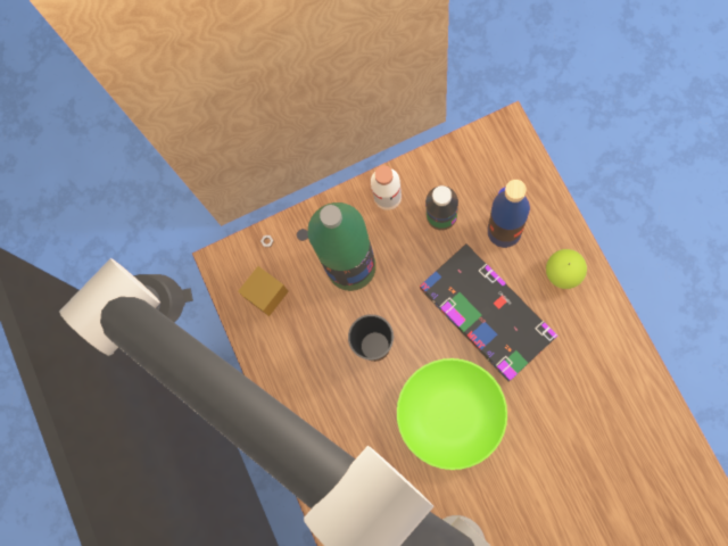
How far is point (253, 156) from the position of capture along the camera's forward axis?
2074 millimetres

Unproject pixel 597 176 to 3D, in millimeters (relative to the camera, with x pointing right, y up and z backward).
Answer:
(613, 252, -2338)

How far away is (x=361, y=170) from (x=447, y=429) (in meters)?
1.070

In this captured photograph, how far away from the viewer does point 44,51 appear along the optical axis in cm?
255.2

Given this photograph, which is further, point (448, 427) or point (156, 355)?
point (448, 427)

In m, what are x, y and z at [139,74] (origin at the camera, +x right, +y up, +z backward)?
(-0.393, 0.347, -1.559)

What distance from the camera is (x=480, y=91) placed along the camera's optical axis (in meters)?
2.418

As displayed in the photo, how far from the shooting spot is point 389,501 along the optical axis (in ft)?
2.158

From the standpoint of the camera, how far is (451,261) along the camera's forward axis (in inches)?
59.65

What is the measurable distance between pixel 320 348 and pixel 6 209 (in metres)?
1.327

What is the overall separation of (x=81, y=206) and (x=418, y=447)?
138.3 centimetres

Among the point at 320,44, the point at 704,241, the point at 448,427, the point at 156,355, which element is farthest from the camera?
the point at 704,241

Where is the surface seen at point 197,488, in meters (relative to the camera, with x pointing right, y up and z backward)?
(-0.318, -0.411, -1.700)

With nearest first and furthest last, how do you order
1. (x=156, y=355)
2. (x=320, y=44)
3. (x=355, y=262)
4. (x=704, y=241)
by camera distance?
1. (x=156, y=355)
2. (x=355, y=262)
3. (x=320, y=44)
4. (x=704, y=241)

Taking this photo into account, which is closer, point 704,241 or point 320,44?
point 320,44

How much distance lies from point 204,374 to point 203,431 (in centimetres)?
121.4

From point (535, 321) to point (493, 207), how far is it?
8.28 inches

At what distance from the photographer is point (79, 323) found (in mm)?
889

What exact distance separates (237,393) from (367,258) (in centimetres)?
67.7

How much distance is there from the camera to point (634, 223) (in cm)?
230.2

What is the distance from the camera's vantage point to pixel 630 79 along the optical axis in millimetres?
2392

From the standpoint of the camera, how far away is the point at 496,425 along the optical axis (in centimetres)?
145.9
